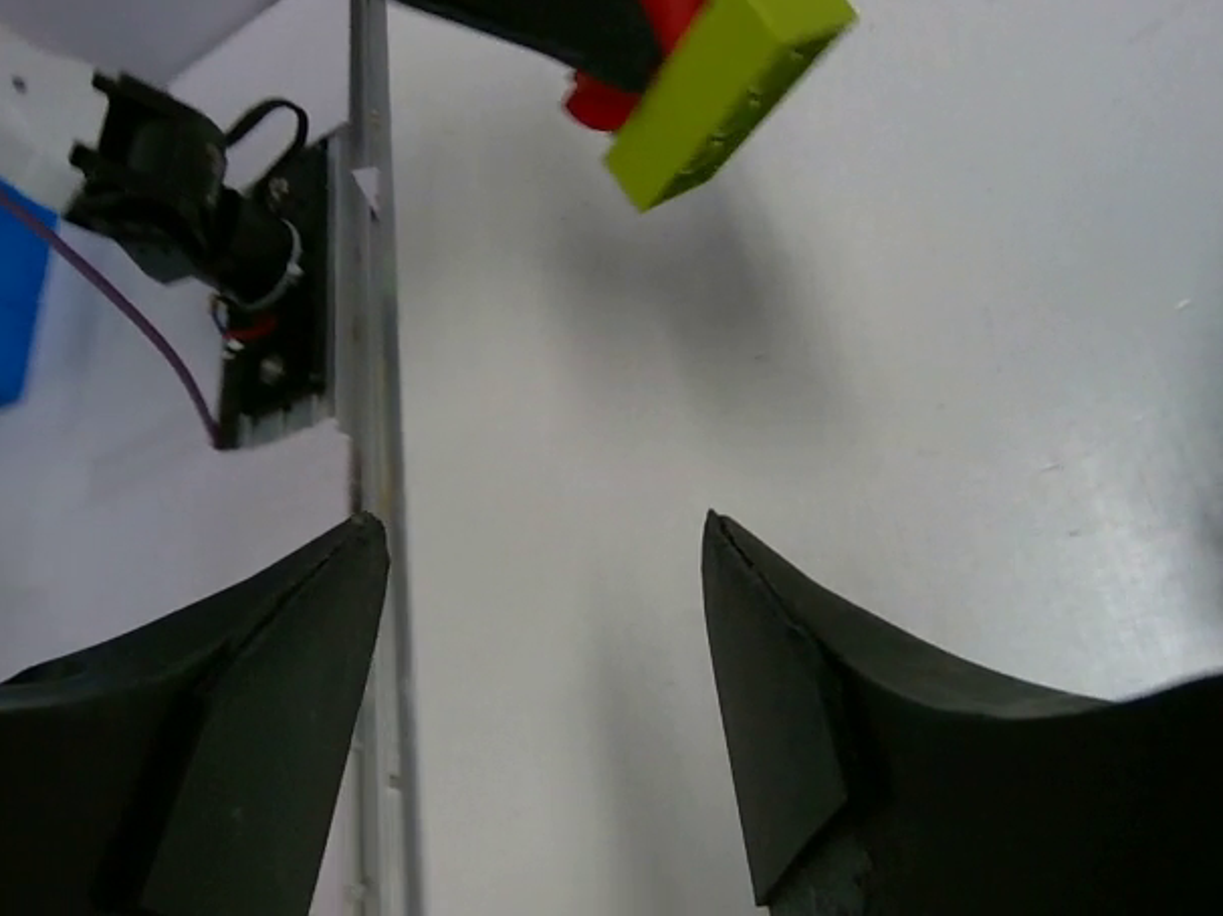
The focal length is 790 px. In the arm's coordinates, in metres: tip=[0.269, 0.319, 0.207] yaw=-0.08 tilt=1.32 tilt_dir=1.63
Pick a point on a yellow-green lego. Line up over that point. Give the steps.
Yellow-green lego: at (771, 13)
Spot straight below the gripper: (792, 656)
Gap right in the image ≈ 0.054 m, after correcting for the viewing angle (in raw pixels, the point is left of the landing spot)
Gap up in the image ≈ 0.104 m
Image right, in the arm's axes = (cos(yaw), sin(yaw)) = (cos(-0.08), sin(-0.08)) = (0.997, -0.080)
Image up, in the arm's axes = (-sin(yaw), cos(yaw)) = (0.080, 0.997)
Move = gap right * image right + gap up * image up = 0.054 * (0.997, -0.080) + 0.104 * (0.080, 0.997) = (0.062, 0.099) m
New position = tip + move = (0.269, 0.319) + (0.062, 0.099) = (0.331, 0.418) m
Length of the move = sqrt(0.062^2 + 0.099^2) = 0.117 m
Lined up before moving (within 0.02 m)? 0.117 >= 0.02, so no
